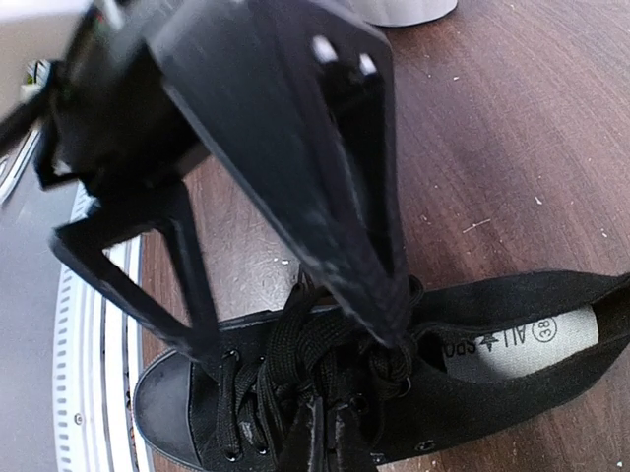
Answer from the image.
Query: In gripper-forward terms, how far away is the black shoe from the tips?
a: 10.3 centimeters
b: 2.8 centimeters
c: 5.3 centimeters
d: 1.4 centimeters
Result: b
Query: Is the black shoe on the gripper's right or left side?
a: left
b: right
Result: b
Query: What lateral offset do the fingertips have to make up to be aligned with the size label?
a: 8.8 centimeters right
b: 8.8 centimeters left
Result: a
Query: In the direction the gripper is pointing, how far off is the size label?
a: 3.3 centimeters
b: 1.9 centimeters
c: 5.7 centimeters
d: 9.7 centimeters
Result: a
